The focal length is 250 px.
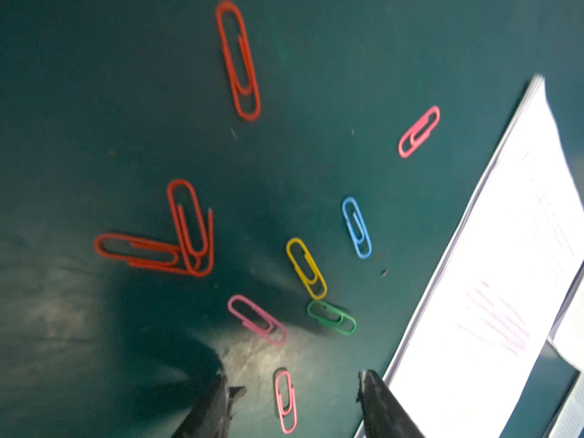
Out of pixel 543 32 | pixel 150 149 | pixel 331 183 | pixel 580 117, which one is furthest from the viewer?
pixel 580 117

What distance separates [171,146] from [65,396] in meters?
0.077

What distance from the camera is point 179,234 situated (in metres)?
0.077

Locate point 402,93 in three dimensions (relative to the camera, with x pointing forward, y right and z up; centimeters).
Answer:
(10.7, 4.6, 4.9)

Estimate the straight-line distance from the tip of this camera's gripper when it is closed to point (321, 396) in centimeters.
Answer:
3.7

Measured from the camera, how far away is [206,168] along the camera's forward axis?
7.9 cm

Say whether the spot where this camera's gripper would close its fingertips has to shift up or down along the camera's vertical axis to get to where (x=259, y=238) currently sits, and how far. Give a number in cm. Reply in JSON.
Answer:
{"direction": "up", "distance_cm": 5.1}

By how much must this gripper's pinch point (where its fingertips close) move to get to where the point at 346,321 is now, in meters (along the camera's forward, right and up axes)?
(0.024, 0.024, 0.011)

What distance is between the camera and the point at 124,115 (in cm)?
6.9

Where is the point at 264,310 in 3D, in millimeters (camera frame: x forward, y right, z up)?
(95, -11, -34)

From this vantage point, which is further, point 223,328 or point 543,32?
point 543,32

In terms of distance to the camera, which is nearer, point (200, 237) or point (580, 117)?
point (200, 237)

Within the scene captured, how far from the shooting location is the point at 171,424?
86 millimetres

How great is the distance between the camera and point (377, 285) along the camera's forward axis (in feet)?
0.391

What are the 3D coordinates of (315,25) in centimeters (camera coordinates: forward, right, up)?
(8.7, 0.8, 6.0)

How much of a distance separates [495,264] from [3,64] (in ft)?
0.779

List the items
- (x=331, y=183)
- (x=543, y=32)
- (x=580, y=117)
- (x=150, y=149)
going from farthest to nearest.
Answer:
(x=580, y=117), (x=543, y=32), (x=331, y=183), (x=150, y=149)

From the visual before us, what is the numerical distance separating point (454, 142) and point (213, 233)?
123 millimetres

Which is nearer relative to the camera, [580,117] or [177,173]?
[177,173]

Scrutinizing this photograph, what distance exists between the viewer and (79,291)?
7.0 cm

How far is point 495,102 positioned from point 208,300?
6.66 inches

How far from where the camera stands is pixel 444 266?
0.138 m

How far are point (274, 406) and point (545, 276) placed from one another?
0.249m

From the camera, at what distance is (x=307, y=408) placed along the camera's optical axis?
11.3 centimetres

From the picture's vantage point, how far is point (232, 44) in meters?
0.077

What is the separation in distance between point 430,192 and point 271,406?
4.80 inches

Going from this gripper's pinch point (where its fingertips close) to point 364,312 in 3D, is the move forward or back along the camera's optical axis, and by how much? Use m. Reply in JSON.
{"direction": "forward", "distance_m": 0.027}
